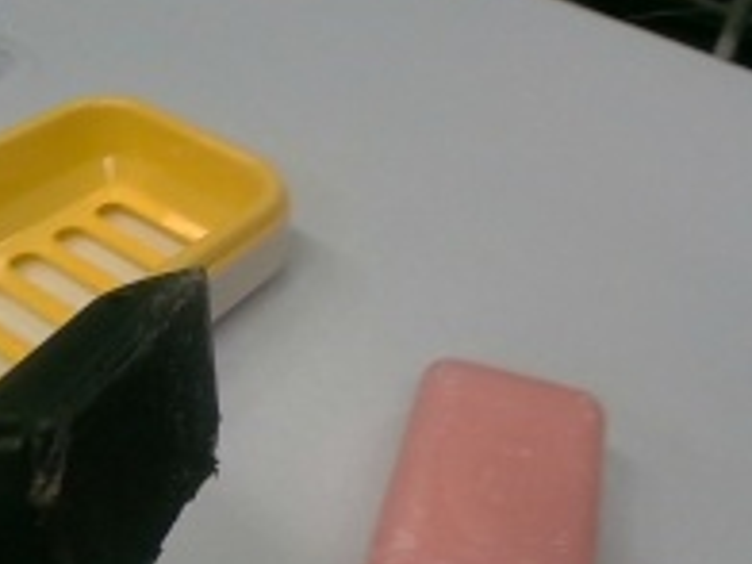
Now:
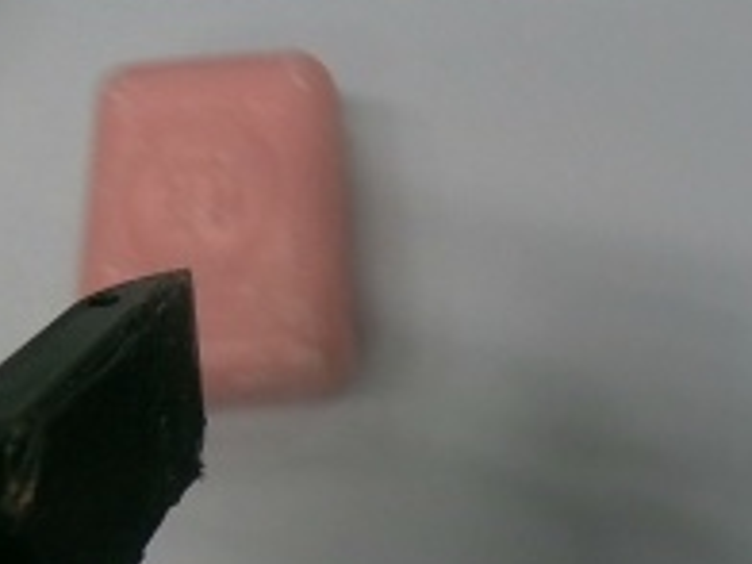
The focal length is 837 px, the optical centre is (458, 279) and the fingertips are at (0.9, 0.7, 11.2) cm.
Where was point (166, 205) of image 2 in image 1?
[467, 483]
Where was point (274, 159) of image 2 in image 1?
[560, 468]
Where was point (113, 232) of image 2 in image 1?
[415, 494]
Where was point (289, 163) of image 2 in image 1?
[572, 474]
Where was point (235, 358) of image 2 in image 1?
out of view
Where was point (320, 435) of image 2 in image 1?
out of view
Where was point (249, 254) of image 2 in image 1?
[529, 540]
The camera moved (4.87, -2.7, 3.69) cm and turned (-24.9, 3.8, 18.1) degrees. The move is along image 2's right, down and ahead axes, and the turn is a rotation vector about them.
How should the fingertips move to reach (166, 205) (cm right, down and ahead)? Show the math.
Same point in image 1: (467, 483)
Lens distortion: small
Corrected for the turn = (467, 483) rotated by (24.9, -3.8, -18.1) degrees = (416, 115)
Parallax in x = 416 - 166 = 250 px
Pixels from centre = 416 - 458 = -42 px
Depth = (focal length * move right - pixels from centre * move ahead) / parallax = (837 * 4.87 - (-42) * 3.69) / 250 = (4076.19 - (-154.98)) / 250 = 4231.17 / 250 = 16.9 cm
Right of the camera = (x - centre x) * depth / focal length = (166 - 458) * 16.9 / 837 = -5.9 cm
Down from the camera = (y - centre y) * depth / focal length = (205 - 279) * 16.9 / 837 = -1.5 cm
From the fingertips = (right, down, depth) - fingertips = (-5.9, -1.5, 16.9) - (0.9, 0.7, 11.2) = (-6.8, -2.2, 5.7) cm
Is that point where the fingertips would close? no
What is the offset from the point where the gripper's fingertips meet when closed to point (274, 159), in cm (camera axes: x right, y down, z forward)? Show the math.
Same point in image 1: (560, 468)
Lens distortion: small
Corrected for the turn = (560, 468) rotated by (24.9, -3.8, -18.1) degrees = (500, 72)
Parallax in x = 500 - 274 = 226 px
Pixels from centre = 500 - 458 = 42 px
Depth = (focal length * move right - pixels from centre * move ahead) / parallax = (837 * 4.87 - 42 * 3.69) / 226 = (4076.19 - 154.98) / 226 = 3921.21 / 226 = 17.4 cm
Right of the camera = (x - centre x) * depth / focal length = (274 - 458) * 17.4 / 837 = -3.8 cm
Down from the camera = (y - centre y) * depth / focal length = (159 - 279) * 17.4 / 837 = -2.5 cm
From the fingertips = (right, down, depth) - fingertips = (-3.8, -2.5, 17.4) - (0.9, 0.7, 11.2) = (-4.7, -3.2, 6.2) cm
Is that point where the fingertips would close? no
